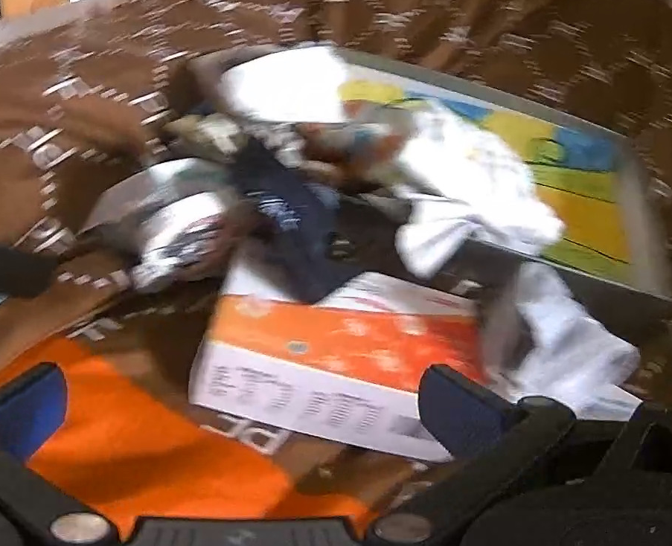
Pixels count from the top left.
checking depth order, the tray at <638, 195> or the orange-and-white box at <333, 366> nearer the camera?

the orange-and-white box

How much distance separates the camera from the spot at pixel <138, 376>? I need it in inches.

around 9.4 in

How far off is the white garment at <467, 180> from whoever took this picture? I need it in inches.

around 12.9 in

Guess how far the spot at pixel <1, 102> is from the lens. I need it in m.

around 0.297 m

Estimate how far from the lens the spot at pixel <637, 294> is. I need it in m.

around 0.305 m

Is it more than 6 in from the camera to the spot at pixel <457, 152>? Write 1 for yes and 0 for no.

1

